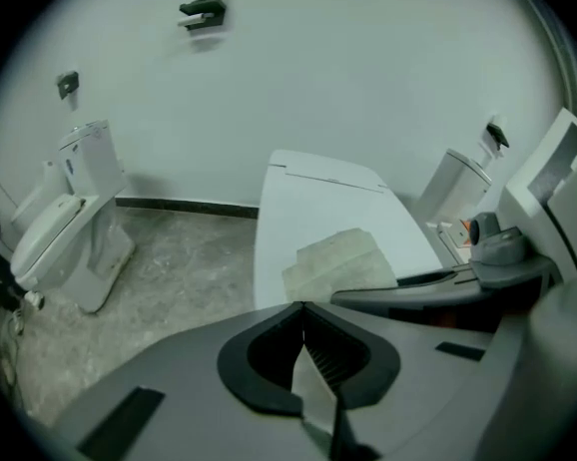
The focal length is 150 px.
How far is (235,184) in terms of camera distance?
31.99 inches

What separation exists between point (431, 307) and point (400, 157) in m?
0.93

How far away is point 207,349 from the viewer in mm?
47

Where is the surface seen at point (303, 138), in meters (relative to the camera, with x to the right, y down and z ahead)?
(0.068, -0.434, 0.639)

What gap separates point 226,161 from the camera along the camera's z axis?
72.1cm

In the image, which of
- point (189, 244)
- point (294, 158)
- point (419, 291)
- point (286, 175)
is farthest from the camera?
point (189, 244)

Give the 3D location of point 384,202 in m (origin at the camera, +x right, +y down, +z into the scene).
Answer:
(0.264, -0.080, 0.363)

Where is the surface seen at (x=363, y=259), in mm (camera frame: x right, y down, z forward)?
(58, 23, 106)

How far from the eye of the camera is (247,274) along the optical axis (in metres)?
0.71

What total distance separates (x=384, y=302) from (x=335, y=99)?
0.77 m

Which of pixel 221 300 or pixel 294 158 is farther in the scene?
pixel 221 300

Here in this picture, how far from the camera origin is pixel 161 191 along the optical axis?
0.83 metres

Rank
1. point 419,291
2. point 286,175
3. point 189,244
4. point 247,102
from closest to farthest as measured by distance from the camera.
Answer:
1. point 419,291
2. point 286,175
3. point 247,102
4. point 189,244

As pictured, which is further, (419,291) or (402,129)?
(402,129)

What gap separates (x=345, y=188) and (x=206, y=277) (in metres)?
0.71

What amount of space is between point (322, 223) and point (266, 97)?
0.63 meters

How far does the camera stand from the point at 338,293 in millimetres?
101

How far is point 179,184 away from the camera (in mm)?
804

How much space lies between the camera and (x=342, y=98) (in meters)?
0.50

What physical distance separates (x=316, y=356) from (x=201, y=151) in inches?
35.83

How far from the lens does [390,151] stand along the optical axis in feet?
2.08

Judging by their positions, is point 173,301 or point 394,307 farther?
point 173,301

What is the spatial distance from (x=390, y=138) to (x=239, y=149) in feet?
2.50
